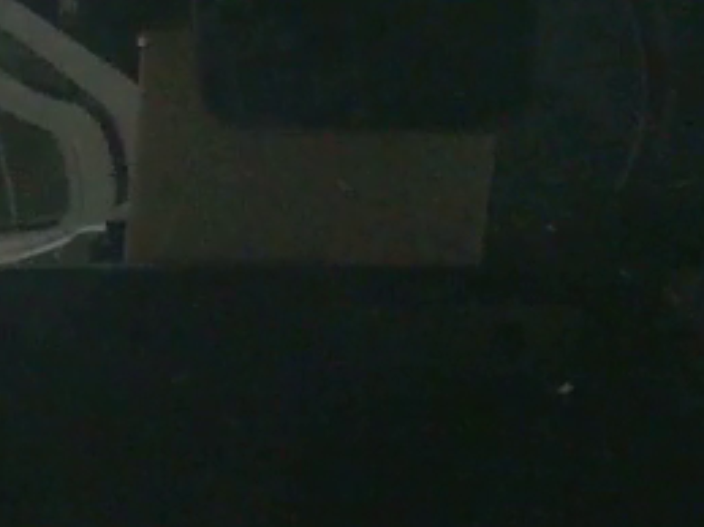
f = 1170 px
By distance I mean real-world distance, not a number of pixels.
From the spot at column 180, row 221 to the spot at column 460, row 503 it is 2.8cm.
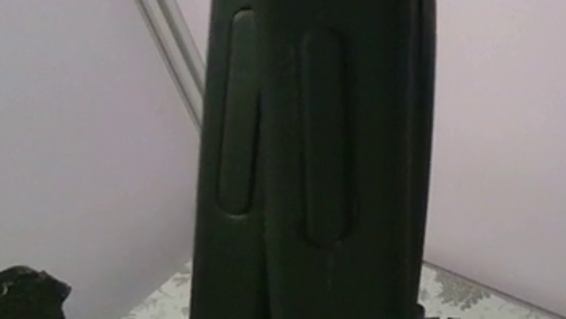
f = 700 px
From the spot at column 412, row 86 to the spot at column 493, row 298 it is 59.2cm.
